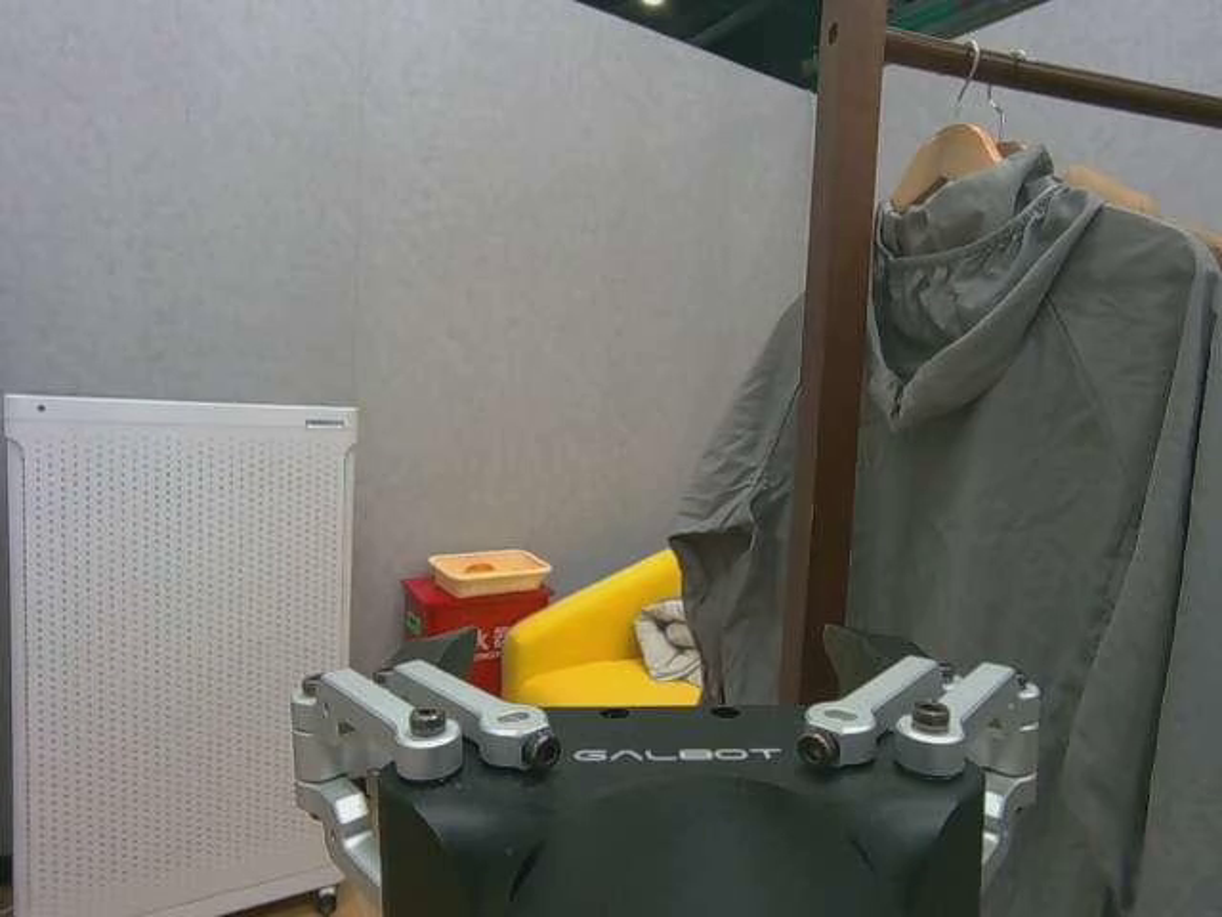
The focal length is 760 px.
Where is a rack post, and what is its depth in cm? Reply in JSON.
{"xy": [837, 119], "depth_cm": 57.0}
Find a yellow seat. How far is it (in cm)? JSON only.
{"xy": [575, 654], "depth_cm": 193.4}
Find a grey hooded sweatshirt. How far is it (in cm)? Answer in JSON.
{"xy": [1037, 533], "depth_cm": 52.3}
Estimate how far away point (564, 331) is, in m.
2.159
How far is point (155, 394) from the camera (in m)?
1.648
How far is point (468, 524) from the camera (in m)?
2.076
